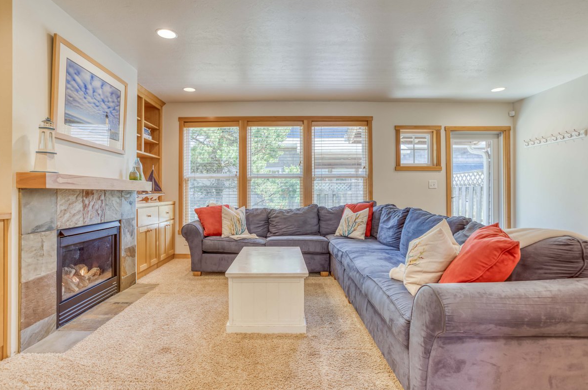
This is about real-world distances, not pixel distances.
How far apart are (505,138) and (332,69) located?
3.21m

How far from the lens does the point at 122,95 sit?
3.10 metres

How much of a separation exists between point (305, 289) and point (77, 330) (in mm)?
1949

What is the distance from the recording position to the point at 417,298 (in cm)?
136

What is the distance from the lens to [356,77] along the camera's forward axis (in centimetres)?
366

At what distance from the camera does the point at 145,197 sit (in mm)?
4205

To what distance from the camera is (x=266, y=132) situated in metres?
4.69

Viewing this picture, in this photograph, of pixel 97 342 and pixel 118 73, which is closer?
pixel 97 342

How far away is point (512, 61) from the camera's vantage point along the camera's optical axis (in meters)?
3.22

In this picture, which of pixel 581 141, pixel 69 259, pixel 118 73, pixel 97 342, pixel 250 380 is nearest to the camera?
pixel 250 380

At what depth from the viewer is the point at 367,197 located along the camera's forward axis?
476 centimetres

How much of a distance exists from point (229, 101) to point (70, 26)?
2.41m

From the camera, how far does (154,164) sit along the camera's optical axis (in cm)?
461

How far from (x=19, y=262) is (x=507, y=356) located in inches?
105

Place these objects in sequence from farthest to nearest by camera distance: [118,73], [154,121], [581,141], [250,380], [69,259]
[154,121], [581,141], [118,73], [69,259], [250,380]

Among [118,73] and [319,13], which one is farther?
[118,73]

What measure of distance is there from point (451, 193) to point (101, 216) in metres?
4.71

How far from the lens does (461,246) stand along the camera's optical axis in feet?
5.65

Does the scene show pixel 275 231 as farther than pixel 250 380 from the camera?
Yes

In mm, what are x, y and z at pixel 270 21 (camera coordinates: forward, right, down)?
(2406, -188, -1369)

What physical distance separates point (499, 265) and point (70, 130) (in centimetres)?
294

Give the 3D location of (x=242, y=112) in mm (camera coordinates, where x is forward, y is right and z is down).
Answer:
(4645, -791, -1252)

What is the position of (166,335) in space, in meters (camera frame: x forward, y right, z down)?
(2.14, -0.89, 0.98)
